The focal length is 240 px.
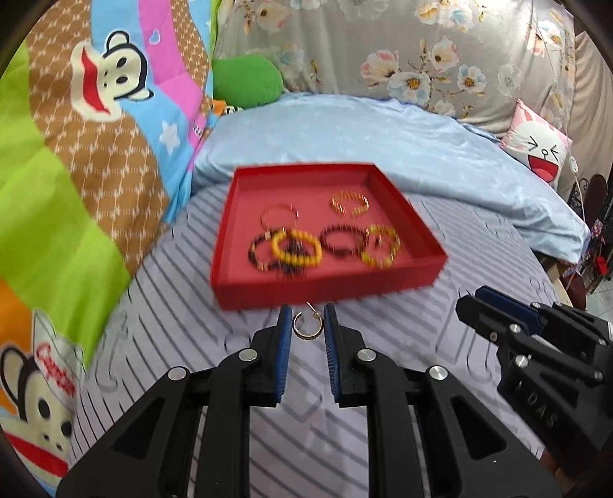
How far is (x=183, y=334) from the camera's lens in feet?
0.665

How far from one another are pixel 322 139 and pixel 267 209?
0.257 m

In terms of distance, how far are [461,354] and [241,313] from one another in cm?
23.4

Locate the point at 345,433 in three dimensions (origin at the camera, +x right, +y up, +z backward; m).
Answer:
(0.031, -0.149, -0.145)

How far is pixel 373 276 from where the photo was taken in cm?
21.5

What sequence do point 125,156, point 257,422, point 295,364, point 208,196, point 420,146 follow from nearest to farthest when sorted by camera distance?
1. point 257,422
2. point 295,364
3. point 125,156
4. point 208,196
5. point 420,146

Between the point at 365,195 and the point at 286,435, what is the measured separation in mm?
367

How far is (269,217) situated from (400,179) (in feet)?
0.823

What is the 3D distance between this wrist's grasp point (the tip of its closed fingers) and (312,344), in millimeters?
92

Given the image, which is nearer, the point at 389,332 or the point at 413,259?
the point at 389,332

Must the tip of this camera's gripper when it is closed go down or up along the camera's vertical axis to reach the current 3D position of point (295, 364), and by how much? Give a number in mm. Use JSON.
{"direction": "down", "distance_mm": 68}

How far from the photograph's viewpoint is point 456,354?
18.8 cm

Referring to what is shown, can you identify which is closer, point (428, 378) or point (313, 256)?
point (428, 378)

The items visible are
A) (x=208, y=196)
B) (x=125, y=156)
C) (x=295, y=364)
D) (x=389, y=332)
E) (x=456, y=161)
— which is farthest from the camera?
(x=456, y=161)

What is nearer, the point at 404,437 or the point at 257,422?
the point at 404,437

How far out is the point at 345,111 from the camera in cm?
76.9

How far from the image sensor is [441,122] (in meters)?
0.826

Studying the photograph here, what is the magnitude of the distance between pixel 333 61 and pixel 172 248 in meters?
1.049

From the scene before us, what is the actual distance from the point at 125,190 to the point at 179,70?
0.358 metres

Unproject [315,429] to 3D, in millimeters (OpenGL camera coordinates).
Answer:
(7, -145, -149)

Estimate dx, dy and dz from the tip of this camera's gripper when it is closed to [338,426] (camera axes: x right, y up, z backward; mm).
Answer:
(26, -109, -19)

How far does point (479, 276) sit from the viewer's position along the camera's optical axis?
26.3 centimetres

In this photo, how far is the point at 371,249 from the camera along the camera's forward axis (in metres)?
0.295

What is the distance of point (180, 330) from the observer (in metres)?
0.205

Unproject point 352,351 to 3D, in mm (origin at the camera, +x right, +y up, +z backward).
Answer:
(17, -39, -82)

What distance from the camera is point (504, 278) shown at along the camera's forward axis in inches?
10.11

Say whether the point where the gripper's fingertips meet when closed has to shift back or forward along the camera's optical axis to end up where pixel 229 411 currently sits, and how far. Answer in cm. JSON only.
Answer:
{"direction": "back", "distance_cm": 7.9}
